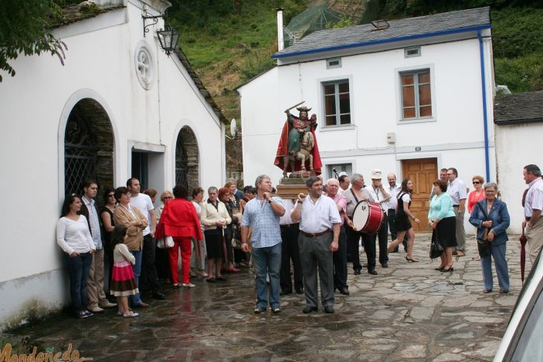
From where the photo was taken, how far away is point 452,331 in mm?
6433

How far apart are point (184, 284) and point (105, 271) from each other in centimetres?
144

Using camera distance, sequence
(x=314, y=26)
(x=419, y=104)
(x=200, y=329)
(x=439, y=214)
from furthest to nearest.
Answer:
(x=314, y=26) → (x=419, y=104) → (x=439, y=214) → (x=200, y=329)

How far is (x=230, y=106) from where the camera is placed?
3382 cm

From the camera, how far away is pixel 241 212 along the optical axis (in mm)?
11966

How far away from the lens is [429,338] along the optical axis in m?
6.21

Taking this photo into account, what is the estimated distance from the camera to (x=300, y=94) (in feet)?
62.8

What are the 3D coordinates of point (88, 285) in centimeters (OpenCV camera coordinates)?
(-263, 150, 822)

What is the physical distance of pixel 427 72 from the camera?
57.8 ft

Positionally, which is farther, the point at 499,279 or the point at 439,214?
the point at 439,214

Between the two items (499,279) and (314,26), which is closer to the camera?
(499,279)

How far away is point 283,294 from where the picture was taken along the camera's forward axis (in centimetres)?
898

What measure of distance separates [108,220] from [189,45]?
40205 mm

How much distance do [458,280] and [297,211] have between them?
334 cm

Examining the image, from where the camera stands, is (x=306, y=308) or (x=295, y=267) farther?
(x=295, y=267)

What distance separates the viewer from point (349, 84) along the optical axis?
1840 centimetres

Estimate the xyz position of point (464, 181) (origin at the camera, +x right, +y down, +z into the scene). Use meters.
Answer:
(5.60, 0.02, 16.65)

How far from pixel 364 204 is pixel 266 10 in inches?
1748

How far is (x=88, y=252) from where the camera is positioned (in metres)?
7.91

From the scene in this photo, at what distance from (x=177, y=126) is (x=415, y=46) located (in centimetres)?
893

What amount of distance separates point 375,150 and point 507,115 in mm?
3960

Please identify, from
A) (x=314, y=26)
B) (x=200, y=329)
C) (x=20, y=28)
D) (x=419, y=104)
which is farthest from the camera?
(x=314, y=26)

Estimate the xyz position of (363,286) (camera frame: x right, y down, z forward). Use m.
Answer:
(1.49, 1.71, 9.30)
